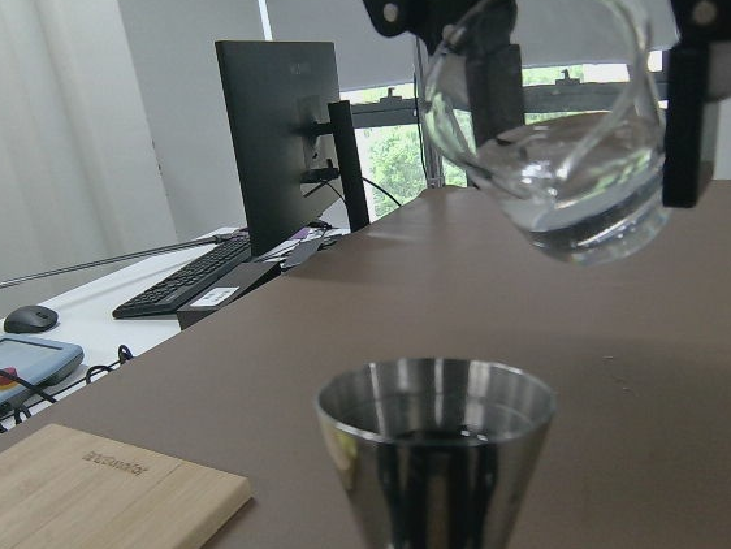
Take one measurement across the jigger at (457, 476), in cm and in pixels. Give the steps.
Actual size: about 3.4 cm
Edge pixels: (337, 476), (532, 476)
Size in the image = 532 - 337 = 195 px
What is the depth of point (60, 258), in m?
2.54
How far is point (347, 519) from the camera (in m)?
0.41
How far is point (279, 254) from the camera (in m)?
1.30
